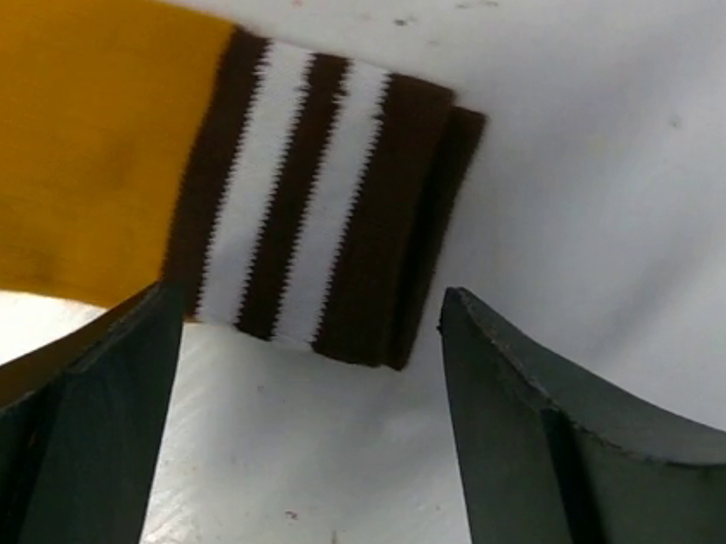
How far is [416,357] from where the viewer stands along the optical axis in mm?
185

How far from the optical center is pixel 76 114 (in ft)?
0.543

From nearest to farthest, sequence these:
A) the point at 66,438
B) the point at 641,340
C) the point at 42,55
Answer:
1. the point at 66,438
2. the point at 42,55
3. the point at 641,340

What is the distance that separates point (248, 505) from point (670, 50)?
6.59 inches

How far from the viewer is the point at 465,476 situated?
127mm

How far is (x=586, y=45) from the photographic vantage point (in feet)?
0.572

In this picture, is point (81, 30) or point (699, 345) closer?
point (81, 30)

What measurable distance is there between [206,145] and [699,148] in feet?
0.429

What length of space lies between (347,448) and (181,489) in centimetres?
4.7

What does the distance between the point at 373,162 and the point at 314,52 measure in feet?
0.105

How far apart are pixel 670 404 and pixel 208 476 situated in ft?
0.422

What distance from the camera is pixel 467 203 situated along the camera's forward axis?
17.9cm

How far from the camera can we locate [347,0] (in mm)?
169

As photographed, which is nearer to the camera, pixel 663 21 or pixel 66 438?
pixel 66 438

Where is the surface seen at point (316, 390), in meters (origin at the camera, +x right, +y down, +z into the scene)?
(-0.013, 0.032, 0.185)

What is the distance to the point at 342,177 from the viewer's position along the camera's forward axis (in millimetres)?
172

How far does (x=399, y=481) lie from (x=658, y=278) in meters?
0.090

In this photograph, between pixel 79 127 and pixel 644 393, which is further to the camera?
pixel 644 393

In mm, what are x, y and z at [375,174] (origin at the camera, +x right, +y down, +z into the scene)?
(3, -25, 170)

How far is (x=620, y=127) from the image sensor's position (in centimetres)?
17.8

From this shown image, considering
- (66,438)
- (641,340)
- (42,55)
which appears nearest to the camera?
(66,438)

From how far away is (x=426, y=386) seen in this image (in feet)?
0.611

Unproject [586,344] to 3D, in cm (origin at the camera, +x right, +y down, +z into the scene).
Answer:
(6.1, 1.9, 18.7)
